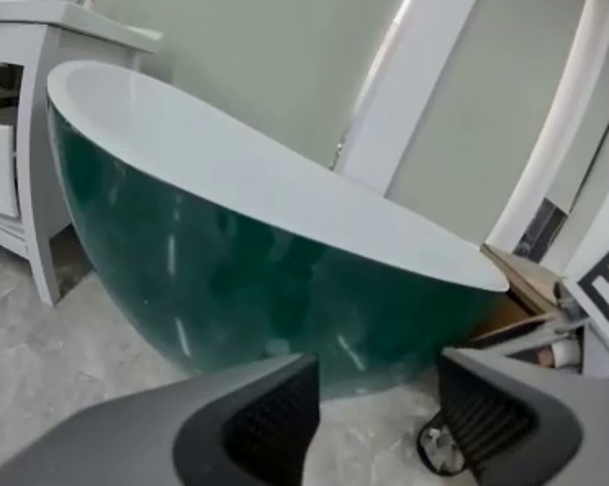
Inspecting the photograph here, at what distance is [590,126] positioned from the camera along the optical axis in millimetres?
869

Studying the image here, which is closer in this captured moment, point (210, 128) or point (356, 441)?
point (356, 441)

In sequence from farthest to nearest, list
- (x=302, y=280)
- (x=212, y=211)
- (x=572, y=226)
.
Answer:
1. (x=572, y=226)
2. (x=302, y=280)
3. (x=212, y=211)

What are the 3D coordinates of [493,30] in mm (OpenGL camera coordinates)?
(834, 1049, -716)

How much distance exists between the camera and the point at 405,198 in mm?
1145

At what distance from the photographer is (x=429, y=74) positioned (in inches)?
29.52

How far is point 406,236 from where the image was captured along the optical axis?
0.928 m

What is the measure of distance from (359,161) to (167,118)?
0.657 m

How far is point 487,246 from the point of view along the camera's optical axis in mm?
811

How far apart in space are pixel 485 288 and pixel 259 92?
1036 millimetres

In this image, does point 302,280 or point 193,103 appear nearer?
point 302,280

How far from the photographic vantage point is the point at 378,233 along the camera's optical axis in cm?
94.0

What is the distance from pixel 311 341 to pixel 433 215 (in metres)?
1.060

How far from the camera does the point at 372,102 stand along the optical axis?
2.658ft

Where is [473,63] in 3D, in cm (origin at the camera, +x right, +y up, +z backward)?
(74.3, 86.5, -81.0)

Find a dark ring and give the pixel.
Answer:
(437, 445)

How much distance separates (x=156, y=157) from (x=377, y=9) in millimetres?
983

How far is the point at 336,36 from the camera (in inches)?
31.80
